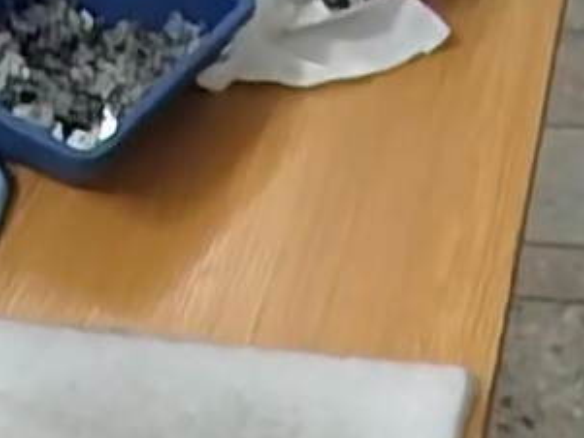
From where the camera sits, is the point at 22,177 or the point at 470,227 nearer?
the point at 470,227

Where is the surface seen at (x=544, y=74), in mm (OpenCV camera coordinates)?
(110, -63, 544)

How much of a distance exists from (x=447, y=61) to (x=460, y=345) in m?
0.161

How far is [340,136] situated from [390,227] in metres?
0.055

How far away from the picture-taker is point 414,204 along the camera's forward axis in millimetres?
499

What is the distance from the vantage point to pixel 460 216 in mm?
491

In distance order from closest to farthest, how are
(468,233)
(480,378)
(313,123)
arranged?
(480,378), (468,233), (313,123)

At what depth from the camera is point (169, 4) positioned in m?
0.565

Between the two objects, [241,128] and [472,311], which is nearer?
[472,311]

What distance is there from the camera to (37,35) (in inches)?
22.51

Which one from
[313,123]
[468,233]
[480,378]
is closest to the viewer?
[480,378]

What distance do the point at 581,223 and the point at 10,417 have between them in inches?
40.86

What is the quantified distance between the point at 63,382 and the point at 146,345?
0.031 meters

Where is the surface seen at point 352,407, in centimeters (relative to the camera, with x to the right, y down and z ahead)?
(2.0, 6.3, 42.7)

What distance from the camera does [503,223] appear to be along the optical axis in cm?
49.1

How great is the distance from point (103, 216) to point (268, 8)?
125mm

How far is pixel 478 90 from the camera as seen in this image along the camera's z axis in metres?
0.545

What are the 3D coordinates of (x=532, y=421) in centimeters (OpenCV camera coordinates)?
(23.9, 20.2, 125.5)

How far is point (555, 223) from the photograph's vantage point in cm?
140.8

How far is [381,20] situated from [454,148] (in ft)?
0.287

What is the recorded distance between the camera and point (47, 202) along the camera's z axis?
0.538 m

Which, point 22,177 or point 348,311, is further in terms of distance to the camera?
point 22,177

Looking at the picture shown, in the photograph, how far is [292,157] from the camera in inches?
20.44
